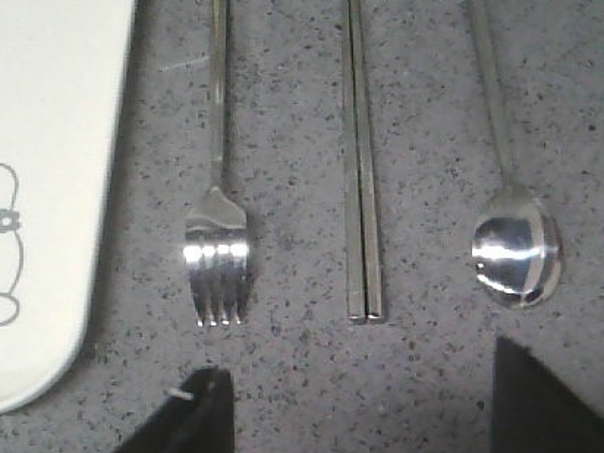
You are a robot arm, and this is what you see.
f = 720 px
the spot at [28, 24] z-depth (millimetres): 349
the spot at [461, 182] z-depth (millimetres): 307
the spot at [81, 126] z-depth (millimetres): 323
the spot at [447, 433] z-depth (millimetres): 262
